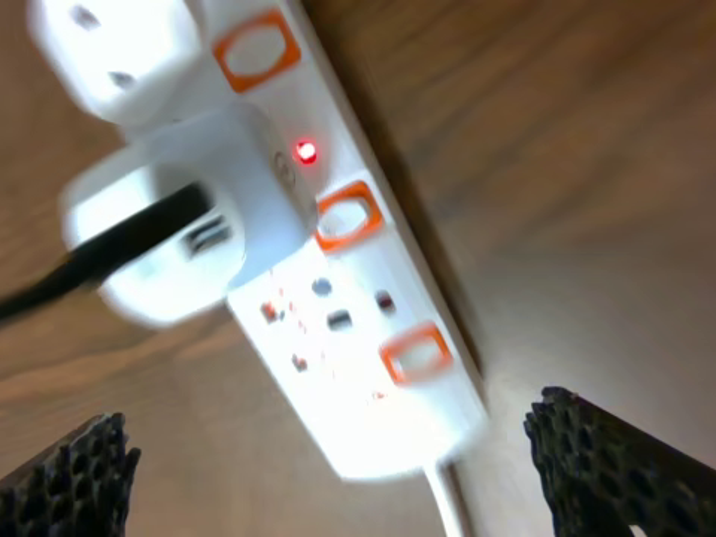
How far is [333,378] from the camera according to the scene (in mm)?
179

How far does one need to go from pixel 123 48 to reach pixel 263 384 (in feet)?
0.48

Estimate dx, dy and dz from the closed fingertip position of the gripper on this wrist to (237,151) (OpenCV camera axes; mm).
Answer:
(-20, -63, 20)

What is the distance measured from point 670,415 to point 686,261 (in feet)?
0.21

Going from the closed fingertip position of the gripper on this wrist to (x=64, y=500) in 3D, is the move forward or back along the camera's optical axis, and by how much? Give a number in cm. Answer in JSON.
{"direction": "back", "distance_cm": 2.2}

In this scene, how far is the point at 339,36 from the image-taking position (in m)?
0.15

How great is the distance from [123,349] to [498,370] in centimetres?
17.2

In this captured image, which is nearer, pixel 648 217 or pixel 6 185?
pixel 648 217

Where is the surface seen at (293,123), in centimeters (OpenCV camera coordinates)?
(-1.9, -4.3, 14.1)

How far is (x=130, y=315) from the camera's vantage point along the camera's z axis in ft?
0.71

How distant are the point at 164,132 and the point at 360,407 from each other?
118mm

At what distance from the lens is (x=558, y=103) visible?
0.497 feet

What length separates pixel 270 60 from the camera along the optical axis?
0.443ft

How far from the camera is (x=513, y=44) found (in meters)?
0.15

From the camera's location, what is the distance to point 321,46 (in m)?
0.15

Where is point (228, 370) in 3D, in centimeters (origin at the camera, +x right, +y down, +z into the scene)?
(-6.0, 4.7, 22.0)

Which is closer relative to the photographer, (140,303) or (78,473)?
(78,473)

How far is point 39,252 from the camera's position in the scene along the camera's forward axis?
209 millimetres

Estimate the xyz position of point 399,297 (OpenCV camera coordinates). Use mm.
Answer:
(13, 10, 163)

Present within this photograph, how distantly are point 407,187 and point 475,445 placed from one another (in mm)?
117

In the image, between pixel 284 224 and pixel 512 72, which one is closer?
pixel 284 224

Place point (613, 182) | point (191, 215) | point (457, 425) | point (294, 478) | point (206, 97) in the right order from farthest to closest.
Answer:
point (294, 478)
point (457, 425)
point (613, 182)
point (206, 97)
point (191, 215)

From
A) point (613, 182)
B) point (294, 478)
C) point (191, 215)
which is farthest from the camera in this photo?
point (294, 478)

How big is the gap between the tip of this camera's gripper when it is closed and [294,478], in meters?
0.17

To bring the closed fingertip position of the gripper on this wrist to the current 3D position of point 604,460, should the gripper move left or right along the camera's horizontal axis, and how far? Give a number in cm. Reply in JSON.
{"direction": "right", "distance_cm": 4.7}

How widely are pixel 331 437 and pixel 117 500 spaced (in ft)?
0.36

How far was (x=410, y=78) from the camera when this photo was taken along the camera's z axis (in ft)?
0.50
